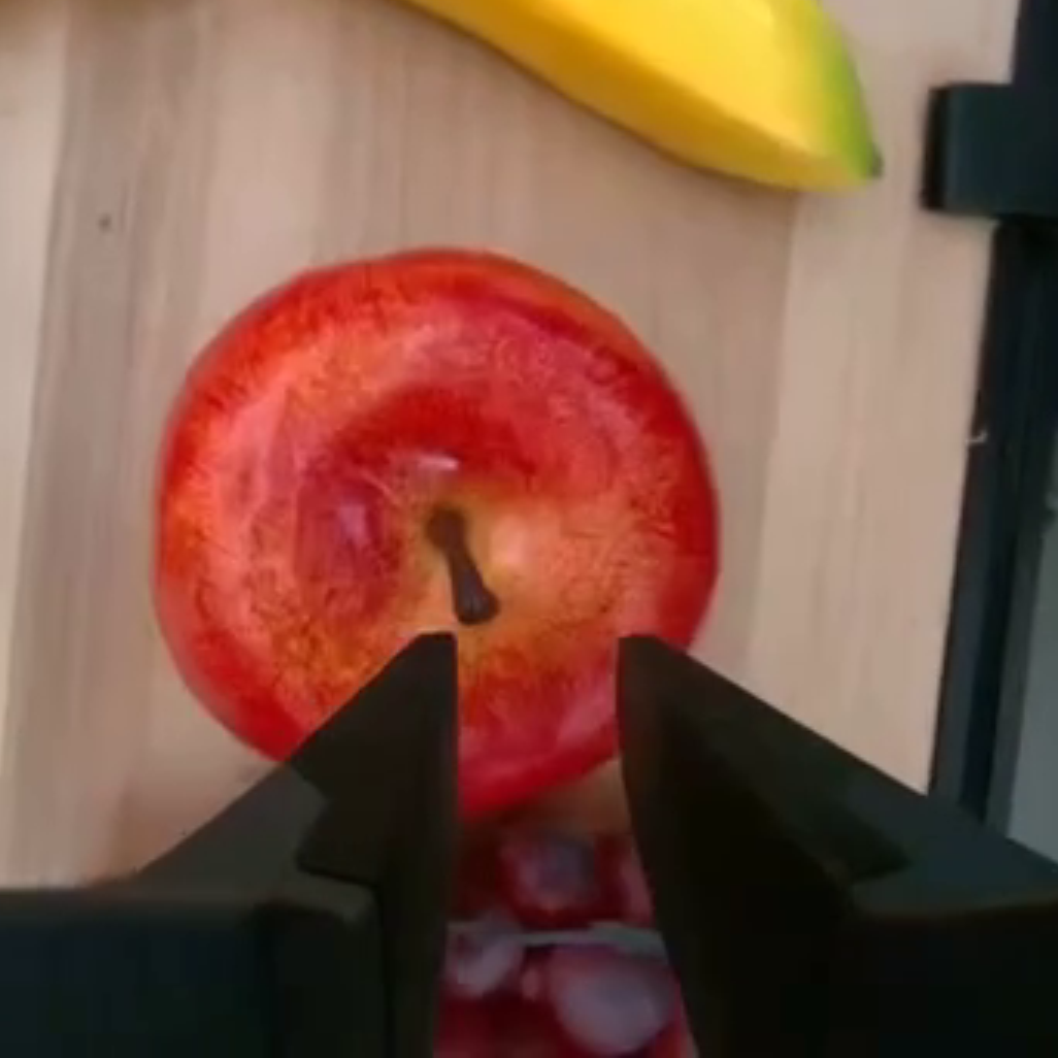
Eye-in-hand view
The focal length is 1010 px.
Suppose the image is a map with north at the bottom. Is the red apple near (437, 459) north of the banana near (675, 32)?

yes

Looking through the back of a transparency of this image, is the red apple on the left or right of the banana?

right

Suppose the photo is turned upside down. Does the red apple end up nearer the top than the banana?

yes

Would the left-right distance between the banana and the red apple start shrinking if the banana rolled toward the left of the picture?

yes

